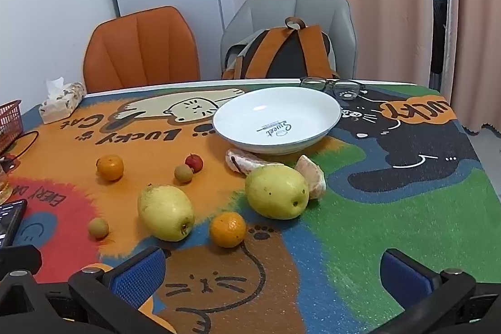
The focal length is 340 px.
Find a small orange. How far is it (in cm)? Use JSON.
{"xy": [227, 230], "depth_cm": 34.7}
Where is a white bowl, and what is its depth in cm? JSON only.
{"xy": [272, 120], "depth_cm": 57.9}
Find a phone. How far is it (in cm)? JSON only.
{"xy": [6, 218], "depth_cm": 41.5}
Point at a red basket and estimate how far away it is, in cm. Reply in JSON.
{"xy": [1, 122], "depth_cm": 63.1}
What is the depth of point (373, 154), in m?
0.48
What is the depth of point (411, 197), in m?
0.40
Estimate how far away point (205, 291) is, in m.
0.32
